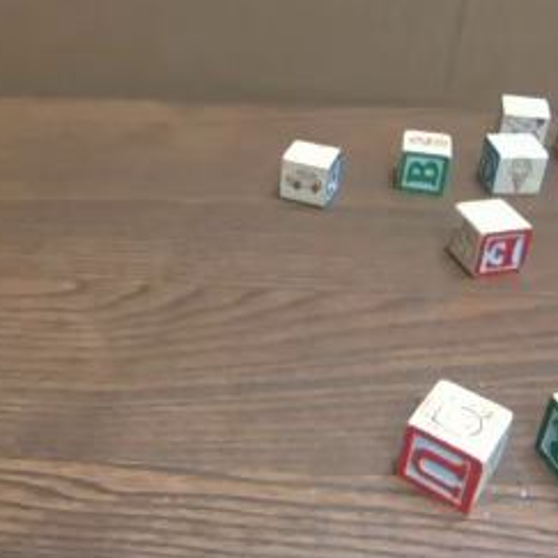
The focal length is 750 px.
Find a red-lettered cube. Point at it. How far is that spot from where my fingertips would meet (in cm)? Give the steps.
Where the fingertips would meet: at (162, 456), depth ~ 9.5 cm
Red-lettered cube: at (455, 446), depth ~ 27.0 cm
Forward = object depth - fingertip depth = 27.0 - 9.5 = 17.5 cm
Right of the fingertips ~ 10.5 cm
Down from the fingertips ~ 5.9 cm
Distance = sqrt(forward**2 + right**2 + down**2) = sqrt(17.5**2 + 10.5**2 + 5.9**2) = 21.2 cm
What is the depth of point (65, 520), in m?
0.28
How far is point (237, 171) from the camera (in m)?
0.52
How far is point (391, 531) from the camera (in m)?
0.27
